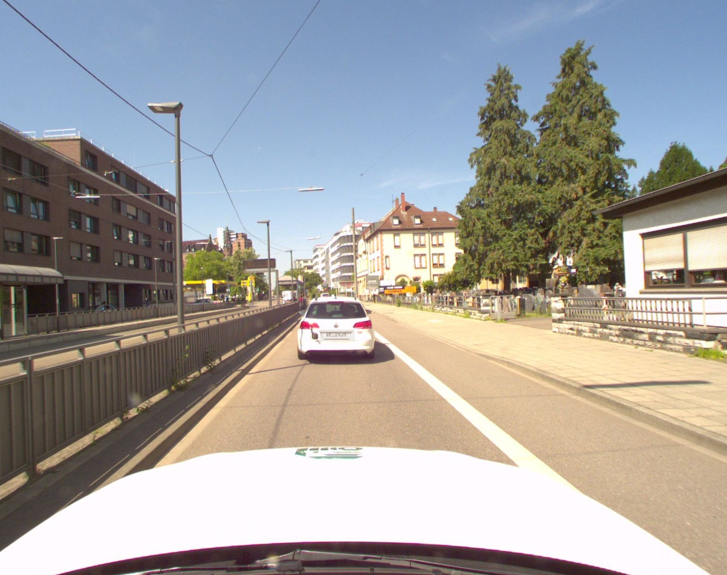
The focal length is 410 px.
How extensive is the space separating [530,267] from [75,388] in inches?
1076

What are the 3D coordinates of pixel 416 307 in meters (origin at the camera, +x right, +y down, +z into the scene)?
(3.81, 1.44, 31.56)

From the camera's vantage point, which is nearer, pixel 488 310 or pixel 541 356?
pixel 541 356

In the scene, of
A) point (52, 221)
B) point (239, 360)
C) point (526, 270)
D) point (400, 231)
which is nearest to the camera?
point (239, 360)

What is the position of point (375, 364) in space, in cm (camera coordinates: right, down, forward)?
(20, 158, 866)

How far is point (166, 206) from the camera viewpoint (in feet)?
190

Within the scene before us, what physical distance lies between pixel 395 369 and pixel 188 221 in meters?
4.79

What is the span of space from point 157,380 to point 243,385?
1482 millimetres

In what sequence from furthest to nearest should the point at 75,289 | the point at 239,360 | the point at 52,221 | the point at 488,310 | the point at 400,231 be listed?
the point at 400,231 → the point at 75,289 → the point at 52,221 → the point at 488,310 → the point at 239,360

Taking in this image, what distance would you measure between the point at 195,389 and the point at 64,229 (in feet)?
124

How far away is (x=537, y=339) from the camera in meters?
11.6

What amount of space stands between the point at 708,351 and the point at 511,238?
1910 cm

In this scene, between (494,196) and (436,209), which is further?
(436,209)

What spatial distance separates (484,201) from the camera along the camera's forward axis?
93.1 feet

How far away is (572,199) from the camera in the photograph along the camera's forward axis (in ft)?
91.7

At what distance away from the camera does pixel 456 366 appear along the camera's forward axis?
27.9 ft

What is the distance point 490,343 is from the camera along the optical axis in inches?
451

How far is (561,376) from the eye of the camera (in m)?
6.95

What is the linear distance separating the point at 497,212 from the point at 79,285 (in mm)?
36390

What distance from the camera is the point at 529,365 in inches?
314

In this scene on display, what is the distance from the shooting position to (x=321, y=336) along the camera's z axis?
8352 mm

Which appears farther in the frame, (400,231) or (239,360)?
(400,231)

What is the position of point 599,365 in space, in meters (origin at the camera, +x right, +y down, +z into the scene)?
(4.13, 1.36, 7.79)
